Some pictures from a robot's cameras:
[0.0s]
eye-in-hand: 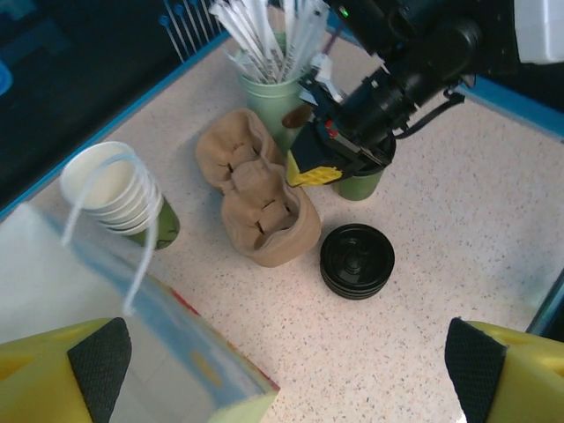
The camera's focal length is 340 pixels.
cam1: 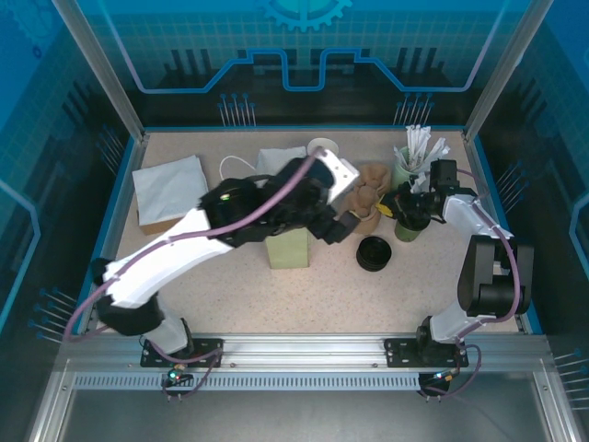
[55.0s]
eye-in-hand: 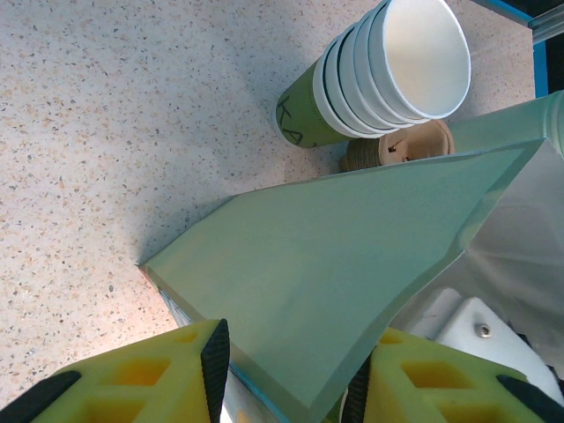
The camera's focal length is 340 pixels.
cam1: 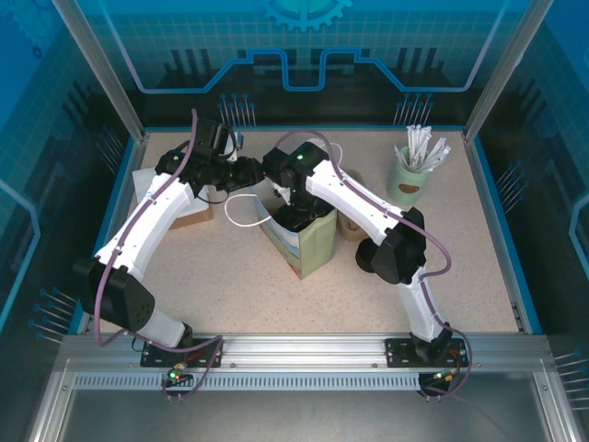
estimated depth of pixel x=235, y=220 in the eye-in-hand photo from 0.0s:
431 millimeters
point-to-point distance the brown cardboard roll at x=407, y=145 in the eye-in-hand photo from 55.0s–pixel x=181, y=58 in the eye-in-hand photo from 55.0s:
250 millimeters
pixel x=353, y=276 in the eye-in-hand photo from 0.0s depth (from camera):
428 millimeters
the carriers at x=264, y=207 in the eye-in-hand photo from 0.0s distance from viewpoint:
458 millimeters
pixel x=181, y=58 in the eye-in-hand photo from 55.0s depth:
321 millimeters
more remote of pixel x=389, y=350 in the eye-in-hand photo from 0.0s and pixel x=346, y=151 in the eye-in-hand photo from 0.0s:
pixel x=389, y=350 in the eye-in-hand photo from 0.0s
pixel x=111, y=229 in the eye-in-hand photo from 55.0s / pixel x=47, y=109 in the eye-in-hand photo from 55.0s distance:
106 millimeters
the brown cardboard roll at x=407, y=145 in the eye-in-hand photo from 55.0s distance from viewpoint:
375 millimeters
